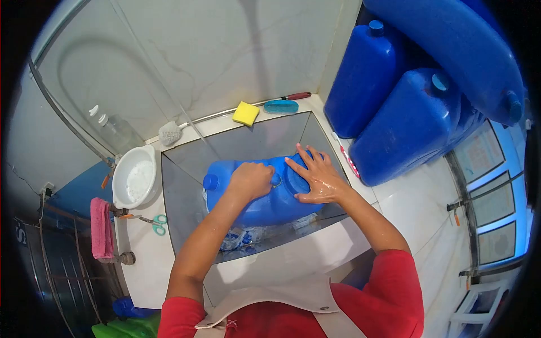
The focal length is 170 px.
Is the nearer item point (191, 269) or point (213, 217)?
point (191, 269)

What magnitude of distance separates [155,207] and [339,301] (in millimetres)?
558

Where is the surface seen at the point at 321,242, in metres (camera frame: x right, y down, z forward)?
(0.133, 0.208, 0.449)

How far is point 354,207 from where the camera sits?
0.35m

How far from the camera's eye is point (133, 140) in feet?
1.55

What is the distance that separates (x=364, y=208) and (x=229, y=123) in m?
0.51

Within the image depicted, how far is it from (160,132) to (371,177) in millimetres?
697

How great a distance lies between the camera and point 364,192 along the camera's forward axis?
517 mm

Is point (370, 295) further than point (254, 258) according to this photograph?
No

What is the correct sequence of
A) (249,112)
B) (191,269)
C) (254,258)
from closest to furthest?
(191,269) < (254,258) < (249,112)

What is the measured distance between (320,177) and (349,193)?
77mm

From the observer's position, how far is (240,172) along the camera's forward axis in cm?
36.9

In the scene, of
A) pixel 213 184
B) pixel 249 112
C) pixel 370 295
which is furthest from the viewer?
pixel 249 112

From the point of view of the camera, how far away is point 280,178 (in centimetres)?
43.0

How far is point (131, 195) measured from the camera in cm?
44.9

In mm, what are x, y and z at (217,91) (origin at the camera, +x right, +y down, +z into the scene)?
(-187, -254, 510)

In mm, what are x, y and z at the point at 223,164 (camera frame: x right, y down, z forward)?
(-130, -10, 431)

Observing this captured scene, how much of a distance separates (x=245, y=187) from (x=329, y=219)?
2.119ft

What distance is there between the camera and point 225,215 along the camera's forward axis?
0.33m

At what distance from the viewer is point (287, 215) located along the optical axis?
442 mm

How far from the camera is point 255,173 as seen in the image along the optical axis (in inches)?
14.46

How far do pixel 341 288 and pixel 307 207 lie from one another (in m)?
0.23

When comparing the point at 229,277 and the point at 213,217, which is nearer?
the point at 213,217
